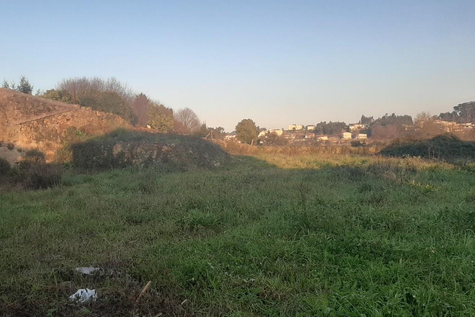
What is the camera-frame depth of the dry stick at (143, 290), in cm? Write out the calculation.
Opposite edges: (150, 281), (137, 301)
Actual span across the line of sight ≈ 22.1 cm
Span in the image = √((150 − 137)² + (301 − 281)²) = 24 px
Focal length ≈ 370 px
Distance from the camera = focal length × actual span ÷ span in the image = 370 × 22.1 ÷ 24 = 340.7 cm
